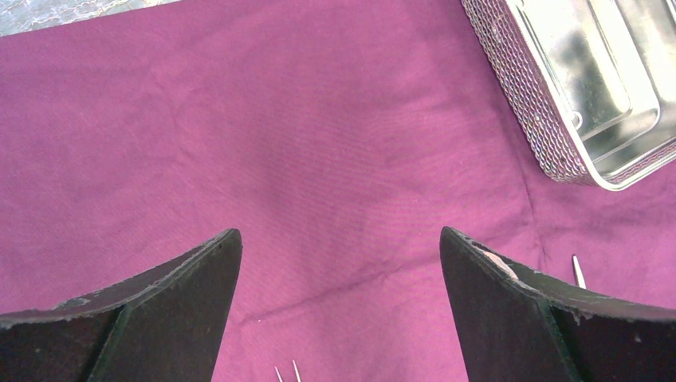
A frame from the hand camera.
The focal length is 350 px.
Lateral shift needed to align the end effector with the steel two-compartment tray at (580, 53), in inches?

Right: 9.9 inches

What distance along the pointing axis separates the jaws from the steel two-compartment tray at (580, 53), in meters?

Approximately 0.256 meters

